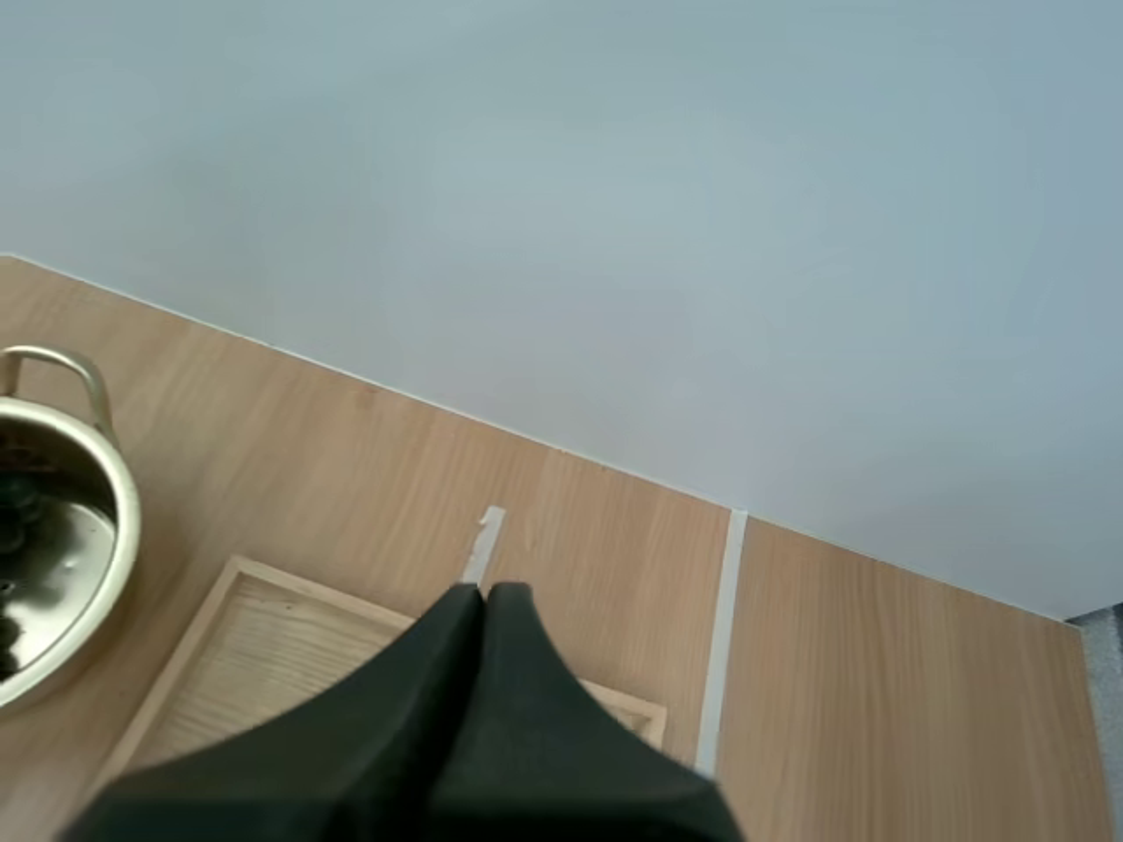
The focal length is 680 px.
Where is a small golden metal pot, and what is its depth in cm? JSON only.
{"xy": [64, 583], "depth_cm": 37.2}
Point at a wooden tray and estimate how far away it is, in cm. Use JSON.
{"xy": [274, 635], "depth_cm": 37.5}
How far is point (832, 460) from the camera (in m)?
0.411
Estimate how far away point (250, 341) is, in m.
0.476
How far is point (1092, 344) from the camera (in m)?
0.293
